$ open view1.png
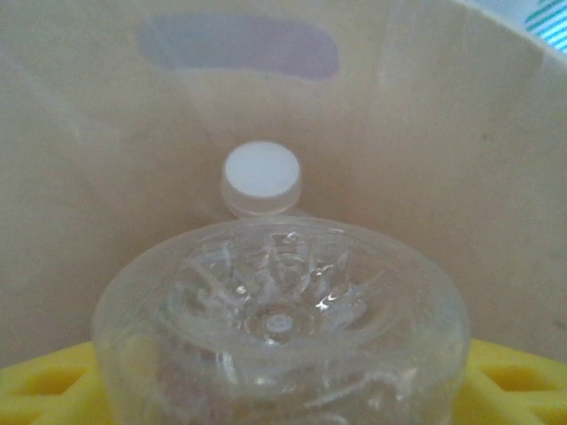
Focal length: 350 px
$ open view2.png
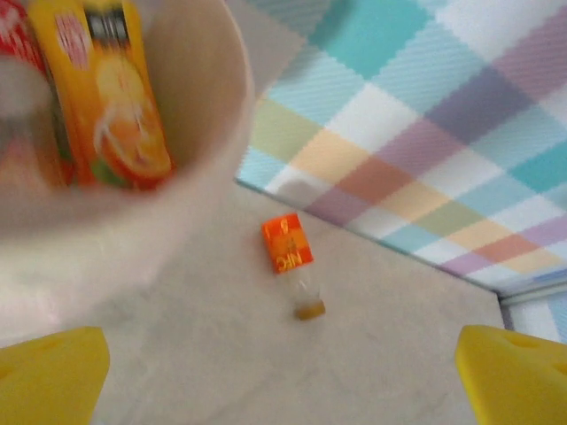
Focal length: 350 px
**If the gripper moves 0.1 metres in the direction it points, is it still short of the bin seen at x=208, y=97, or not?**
yes

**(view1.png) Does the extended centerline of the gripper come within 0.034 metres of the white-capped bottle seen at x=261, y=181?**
yes

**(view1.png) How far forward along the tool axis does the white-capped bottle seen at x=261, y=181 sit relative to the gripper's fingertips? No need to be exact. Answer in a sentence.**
The forward distance from the fingertips along the tool axis to the white-capped bottle seen at x=261, y=181 is 0.09 metres.

